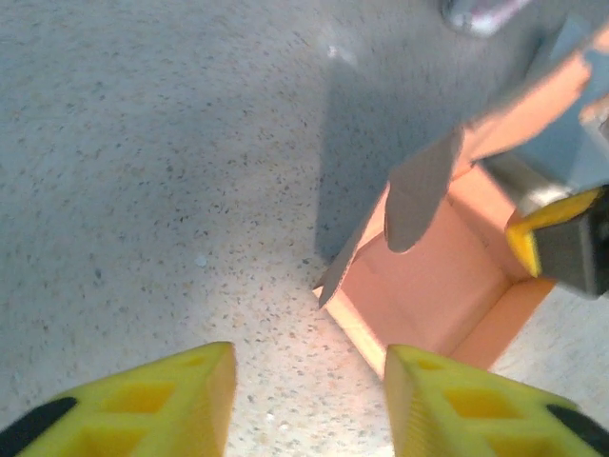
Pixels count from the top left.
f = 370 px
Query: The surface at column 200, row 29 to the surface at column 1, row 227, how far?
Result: approx 209 millimetres
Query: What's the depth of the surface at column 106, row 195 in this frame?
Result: The surface at column 106, row 195 sits about 249 millimetres away.
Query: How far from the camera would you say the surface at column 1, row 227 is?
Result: The camera is 229 millimetres from the surface at column 1, row 227.
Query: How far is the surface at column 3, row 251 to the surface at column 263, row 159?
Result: They're about 178 millimetres apart.
